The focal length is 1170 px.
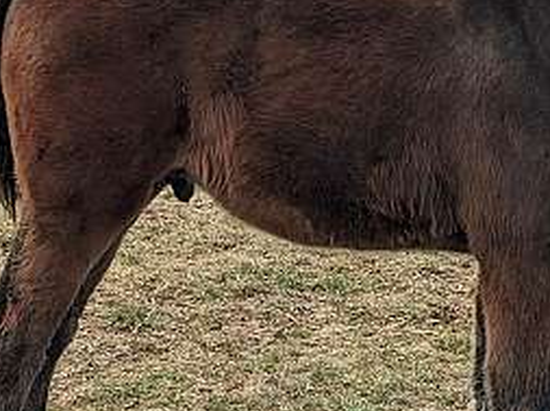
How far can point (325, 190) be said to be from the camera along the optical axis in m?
2.98

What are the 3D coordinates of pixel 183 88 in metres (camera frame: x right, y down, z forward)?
(-0.23, -0.30, 2.97)

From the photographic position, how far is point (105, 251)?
3169 mm

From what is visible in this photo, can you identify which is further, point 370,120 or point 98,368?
point 98,368

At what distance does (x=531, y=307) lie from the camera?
9.14 feet

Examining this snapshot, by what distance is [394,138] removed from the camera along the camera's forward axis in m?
2.92

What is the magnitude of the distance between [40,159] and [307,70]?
2.33ft

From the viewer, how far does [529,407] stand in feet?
9.28

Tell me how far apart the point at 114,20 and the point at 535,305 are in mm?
1257

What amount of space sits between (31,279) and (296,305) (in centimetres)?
255

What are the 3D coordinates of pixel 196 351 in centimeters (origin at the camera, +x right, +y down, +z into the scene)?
(-32, 60, 488)

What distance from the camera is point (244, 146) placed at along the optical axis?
297cm

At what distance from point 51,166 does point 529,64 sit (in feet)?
3.99

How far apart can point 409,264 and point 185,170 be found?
3.21m

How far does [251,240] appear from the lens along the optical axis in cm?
646

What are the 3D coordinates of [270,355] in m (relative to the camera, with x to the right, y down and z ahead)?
(-0.02, 0.62, 4.85)

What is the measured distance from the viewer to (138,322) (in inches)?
204

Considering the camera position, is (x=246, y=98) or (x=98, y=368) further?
(x=98, y=368)

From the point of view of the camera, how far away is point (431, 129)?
9.51 ft

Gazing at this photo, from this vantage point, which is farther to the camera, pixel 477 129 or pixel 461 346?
pixel 461 346

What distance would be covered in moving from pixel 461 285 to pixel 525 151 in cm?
307
